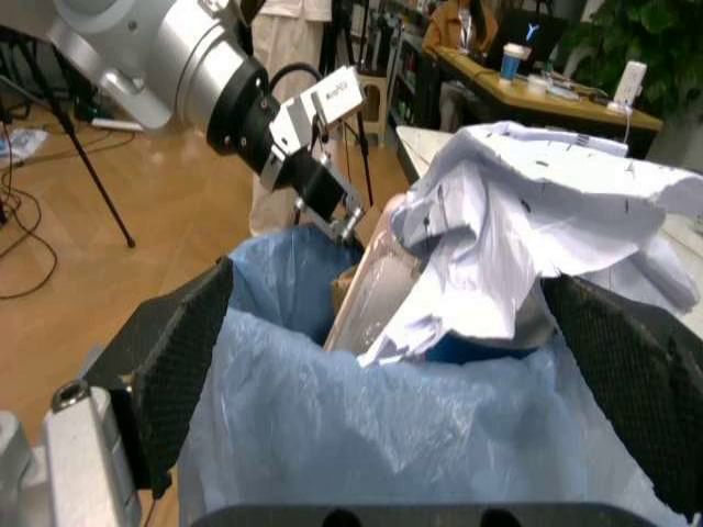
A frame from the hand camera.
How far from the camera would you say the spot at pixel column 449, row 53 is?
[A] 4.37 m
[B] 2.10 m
B

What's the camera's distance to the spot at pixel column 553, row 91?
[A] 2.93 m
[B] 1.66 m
B

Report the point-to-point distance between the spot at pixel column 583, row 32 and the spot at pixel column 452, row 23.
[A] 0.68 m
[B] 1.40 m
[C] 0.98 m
C

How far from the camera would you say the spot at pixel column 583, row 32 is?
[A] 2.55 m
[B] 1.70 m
A

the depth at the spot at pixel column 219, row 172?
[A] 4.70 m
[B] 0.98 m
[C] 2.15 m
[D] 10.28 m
C

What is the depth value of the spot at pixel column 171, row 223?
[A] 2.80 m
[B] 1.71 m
B

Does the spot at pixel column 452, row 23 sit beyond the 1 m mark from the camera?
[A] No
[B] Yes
B

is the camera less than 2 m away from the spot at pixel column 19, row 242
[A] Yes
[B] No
A

